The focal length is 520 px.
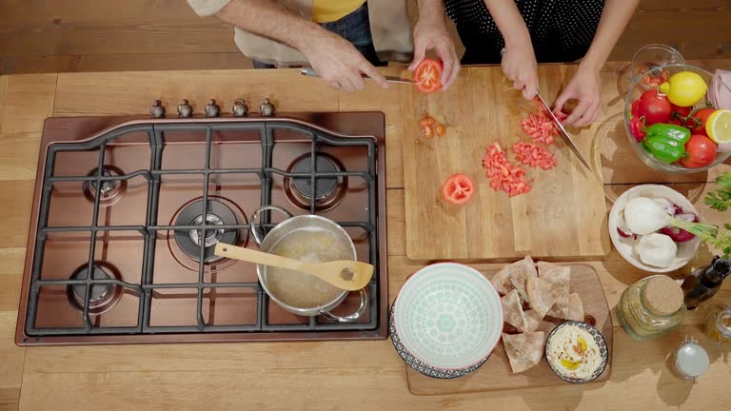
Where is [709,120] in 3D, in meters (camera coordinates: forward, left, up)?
(1.12, -0.74, 0.18)

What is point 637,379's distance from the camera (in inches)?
42.7

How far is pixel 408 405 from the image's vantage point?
1.07 meters

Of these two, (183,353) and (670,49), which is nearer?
(183,353)

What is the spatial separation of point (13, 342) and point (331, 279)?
2.31 feet

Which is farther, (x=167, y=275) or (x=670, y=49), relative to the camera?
(x=670, y=49)

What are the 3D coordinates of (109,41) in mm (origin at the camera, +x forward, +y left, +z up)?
(2365, 1165, 749)

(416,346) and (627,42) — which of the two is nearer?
(416,346)

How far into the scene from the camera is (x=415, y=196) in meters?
1.18

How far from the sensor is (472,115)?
1226 millimetres

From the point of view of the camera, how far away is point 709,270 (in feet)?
3.37

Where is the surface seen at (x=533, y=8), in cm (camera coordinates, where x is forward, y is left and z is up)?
(139, -45, 53)

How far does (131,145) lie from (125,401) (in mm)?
573

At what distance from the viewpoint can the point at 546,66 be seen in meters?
1.26

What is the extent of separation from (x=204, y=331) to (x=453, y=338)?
519mm

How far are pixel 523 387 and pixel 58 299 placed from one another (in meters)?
1.01

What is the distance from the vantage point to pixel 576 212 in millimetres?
1171

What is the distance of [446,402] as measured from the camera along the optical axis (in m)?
1.07

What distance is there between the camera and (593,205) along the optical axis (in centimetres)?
117

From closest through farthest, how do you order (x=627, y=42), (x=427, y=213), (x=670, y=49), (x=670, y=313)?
(x=670, y=313)
(x=427, y=213)
(x=670, y=49)
(x=627, y=42)

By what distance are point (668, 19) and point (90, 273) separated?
8.44 ft

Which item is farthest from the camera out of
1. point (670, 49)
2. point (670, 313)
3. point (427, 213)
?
point (670, 49)

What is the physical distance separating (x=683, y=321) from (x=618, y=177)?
1.12ft
